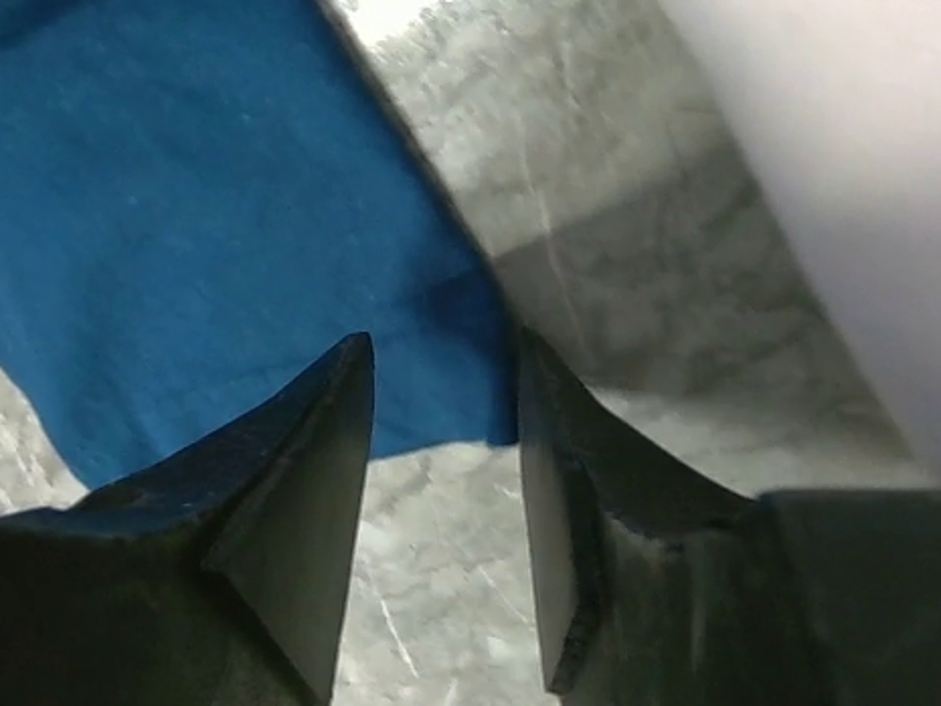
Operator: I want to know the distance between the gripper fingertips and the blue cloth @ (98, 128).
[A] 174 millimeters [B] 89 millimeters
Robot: [B]
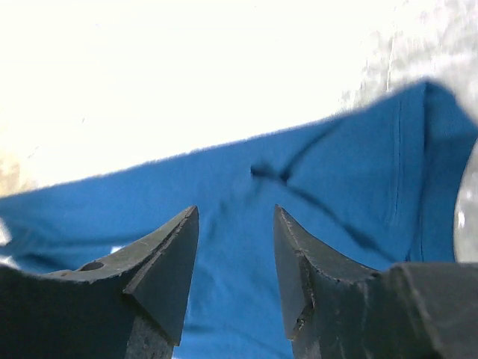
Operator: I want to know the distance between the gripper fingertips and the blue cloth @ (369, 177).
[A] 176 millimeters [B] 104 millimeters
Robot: [B]
